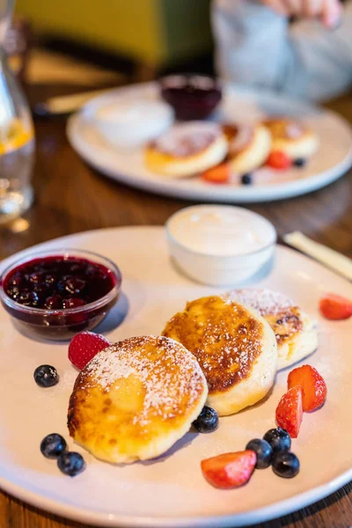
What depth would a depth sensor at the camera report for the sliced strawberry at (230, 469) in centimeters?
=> About 39 centimeters from the camera.
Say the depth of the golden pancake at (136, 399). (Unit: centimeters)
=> 41 centimeters or so.
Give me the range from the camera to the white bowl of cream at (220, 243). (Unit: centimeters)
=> Estimated at 54 centimeters.
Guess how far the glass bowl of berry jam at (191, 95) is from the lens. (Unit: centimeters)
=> 82 centimeters or so.
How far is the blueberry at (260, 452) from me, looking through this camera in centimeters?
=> It's about 40 centimeters away.
